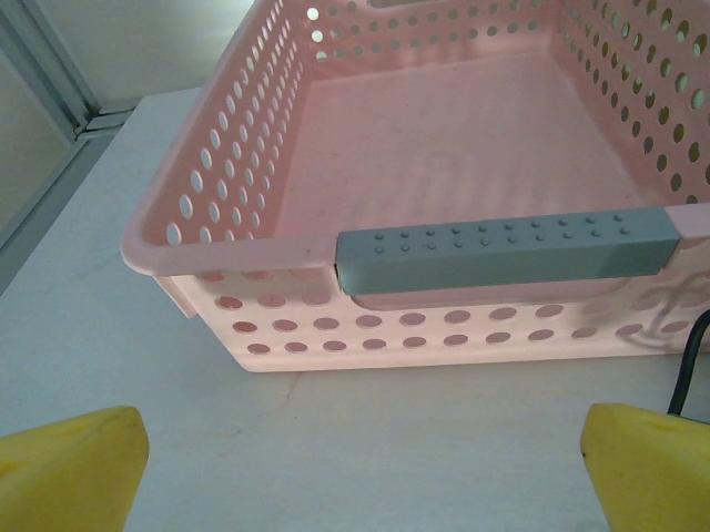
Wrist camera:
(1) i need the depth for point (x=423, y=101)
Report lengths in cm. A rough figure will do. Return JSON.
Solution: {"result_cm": 31}
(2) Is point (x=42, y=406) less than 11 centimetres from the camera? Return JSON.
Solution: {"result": false}
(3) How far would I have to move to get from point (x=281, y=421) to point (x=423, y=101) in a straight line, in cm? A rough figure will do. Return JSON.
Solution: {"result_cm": 24}
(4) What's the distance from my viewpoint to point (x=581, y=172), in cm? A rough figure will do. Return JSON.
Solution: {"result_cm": 23}
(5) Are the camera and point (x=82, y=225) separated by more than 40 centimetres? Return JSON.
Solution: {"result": false}
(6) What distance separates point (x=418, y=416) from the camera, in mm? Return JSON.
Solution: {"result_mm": 163}
